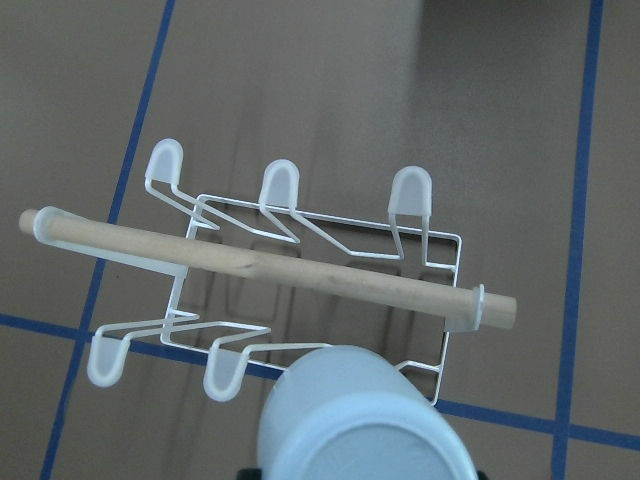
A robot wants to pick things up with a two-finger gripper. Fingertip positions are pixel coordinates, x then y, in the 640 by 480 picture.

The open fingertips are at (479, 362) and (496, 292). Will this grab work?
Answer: No

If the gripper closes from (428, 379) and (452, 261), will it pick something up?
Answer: No

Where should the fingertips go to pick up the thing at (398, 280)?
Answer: [[248, 303], [264, 237]]

